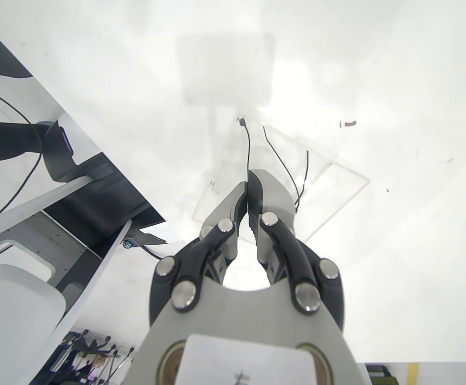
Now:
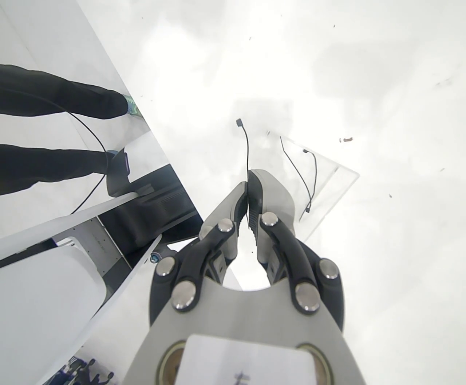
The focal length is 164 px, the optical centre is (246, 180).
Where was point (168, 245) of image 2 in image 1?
[141, 230]
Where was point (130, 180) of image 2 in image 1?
[76, 162]
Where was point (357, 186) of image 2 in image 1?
[353, 182]
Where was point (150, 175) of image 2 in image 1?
[102, 155]
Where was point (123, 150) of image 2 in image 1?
[57, 123]
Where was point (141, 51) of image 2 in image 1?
out of view
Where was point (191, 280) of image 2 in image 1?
on the gripper
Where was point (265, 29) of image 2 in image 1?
out of view
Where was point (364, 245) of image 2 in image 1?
[351, 239]
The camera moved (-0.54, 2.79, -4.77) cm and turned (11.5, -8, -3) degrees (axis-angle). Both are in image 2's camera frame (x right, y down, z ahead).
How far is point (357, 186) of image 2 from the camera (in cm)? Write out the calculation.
Match in image 1: (353, 182)
Lens distortion: small
With the camera's turn undone = (353, 182) rotated by (-11.5, 8, 3) degrees = (392, 225)
Shift in y = 225 - 186 = 39 px
Pixels from centre = 225 - 180 = 45 px
Depth = (focal length * move down - pixels from centre * move ahead) / shift = (164 * 2.79 - 45 * (-4.77)) / 39 = (457.56 - (-214.65)) / 39 = 672.21 / 39 = 17.2 cm
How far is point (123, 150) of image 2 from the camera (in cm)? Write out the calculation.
Match in image 1: (57, 123)
Lens distortion: small
With the camera's turn undone = (57, 123) rotated by (-11.5, 8, 3) degrees = (112, 155)
Shift in x = 112 - 123 = -11 px
Pixels from centre = 112 - 246 = -134 px
Depth = (focal length * move right - pixels from centre * move ahead) / shift = (164 * (-0.54) - (-134) * (-4.77)) / (-11) = (-88.56 - 639.18) / (-11) = -727.74 / (-11) = 66.2 cm
